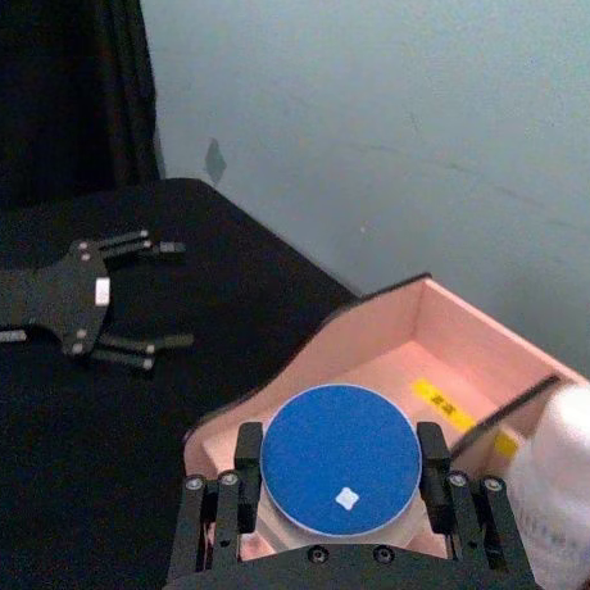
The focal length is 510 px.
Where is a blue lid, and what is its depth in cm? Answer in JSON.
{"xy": [340, 448], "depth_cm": 14.9}
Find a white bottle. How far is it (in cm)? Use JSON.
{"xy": [571, 477], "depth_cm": 17.8}
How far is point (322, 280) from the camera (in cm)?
59.8
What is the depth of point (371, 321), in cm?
33.6
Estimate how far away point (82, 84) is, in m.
0.842
